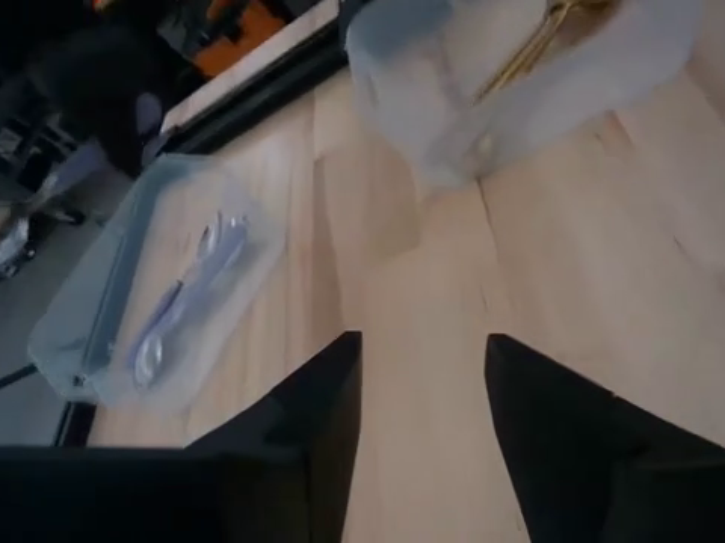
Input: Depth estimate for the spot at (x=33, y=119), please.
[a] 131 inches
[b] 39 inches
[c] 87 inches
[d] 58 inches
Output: a
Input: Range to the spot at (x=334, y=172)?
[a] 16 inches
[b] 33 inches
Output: a
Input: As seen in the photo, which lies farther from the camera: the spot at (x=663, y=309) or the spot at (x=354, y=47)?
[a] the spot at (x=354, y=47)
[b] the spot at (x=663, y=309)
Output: a
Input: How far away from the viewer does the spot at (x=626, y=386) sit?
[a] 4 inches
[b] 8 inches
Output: b
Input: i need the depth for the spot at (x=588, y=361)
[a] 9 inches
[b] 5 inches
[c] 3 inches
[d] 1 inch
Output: a
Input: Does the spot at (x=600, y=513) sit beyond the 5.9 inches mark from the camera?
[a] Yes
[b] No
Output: b
